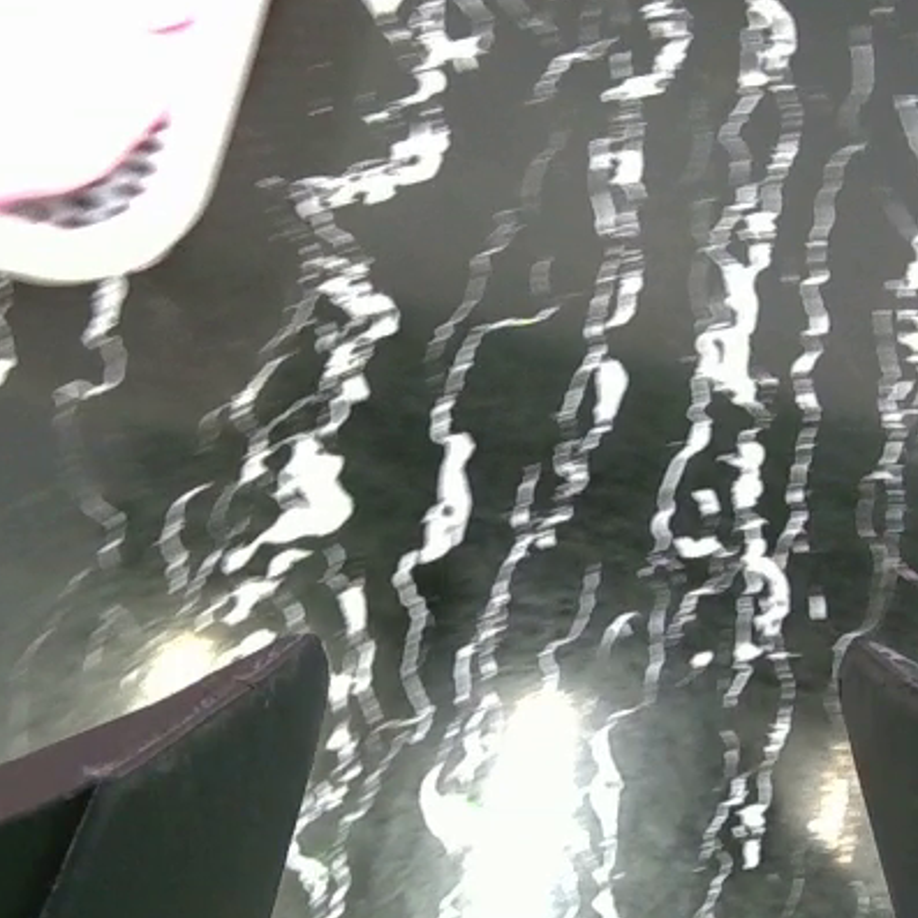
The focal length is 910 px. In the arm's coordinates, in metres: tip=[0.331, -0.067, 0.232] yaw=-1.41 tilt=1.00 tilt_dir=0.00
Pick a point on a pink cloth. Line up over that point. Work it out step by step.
Pink cloth: at (3, 93)
Going straight down, the gripper lands at: (450, 656)
Error right in the picture: about -0.173 m
Error up in the picture: about 0.205 m
Picture right, in the arm's axes = (cos(yaw), sin(yaw)) = (cos(-1.41), sin(-1.41)) = (0.160, -0.987)
Picture up, in the arm's axes = (-sin(yaw), cos(yaw)) = (0.987, 0.160)
Move = error right * picture right + error up * picture up = -0.173 * (0.160, -0.987) + 0.205 * (0.987, 0.160) = (0.175, 0.204) m
Target = tip + move = (0.331, -0.067) + (0.175, 0.204) = (0.506, 0.137) m
Distance to move = sqrt(0.175^2 + 0.204^2) = 0.269 m
Lined up before the move (within 0.02 m)? 0.269 >= 0.02, so no
